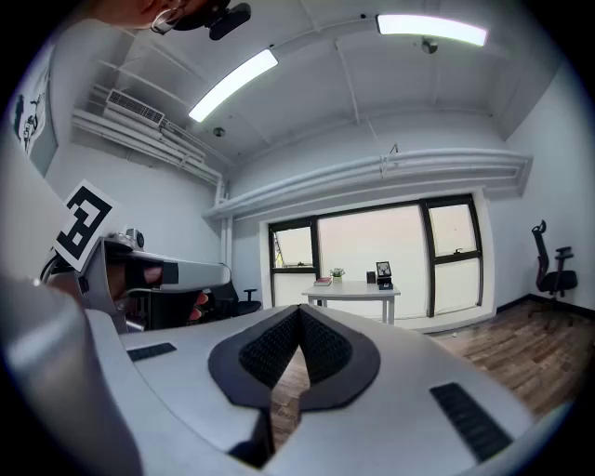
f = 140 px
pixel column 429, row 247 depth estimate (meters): 1.50
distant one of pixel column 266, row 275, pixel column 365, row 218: pixel column 266, row 275
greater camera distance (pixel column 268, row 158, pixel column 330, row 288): pixel column 268, row 158
